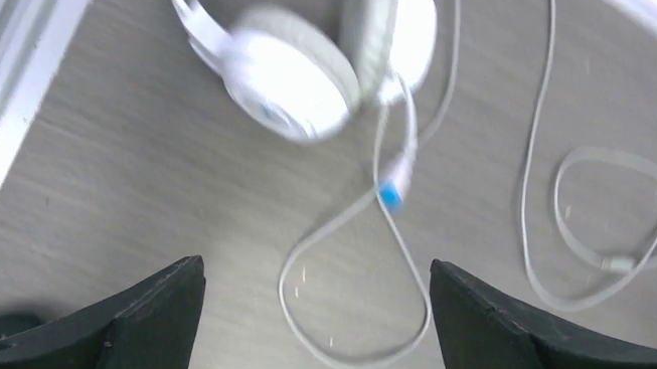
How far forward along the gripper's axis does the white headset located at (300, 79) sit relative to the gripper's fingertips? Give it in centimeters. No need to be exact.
Something like 16 cm.
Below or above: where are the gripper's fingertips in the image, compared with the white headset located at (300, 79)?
In the image, the gripper's fingertips are below the white headset located at (300, 79).
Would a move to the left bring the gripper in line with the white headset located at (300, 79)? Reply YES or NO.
YES.
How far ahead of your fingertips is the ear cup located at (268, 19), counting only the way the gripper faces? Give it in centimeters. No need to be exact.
Around 19 cm forward.
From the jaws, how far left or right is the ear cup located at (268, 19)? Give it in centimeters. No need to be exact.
Should be 3 cm to the left.
